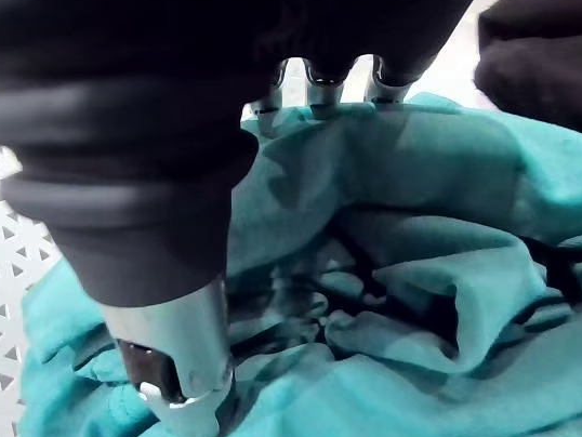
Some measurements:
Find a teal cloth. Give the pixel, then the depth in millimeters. column 474, row 290, 81 mm
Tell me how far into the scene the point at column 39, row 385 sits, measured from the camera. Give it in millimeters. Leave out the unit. 103
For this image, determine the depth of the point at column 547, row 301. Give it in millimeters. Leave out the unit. 90
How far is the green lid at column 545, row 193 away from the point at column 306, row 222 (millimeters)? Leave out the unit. Not in the image
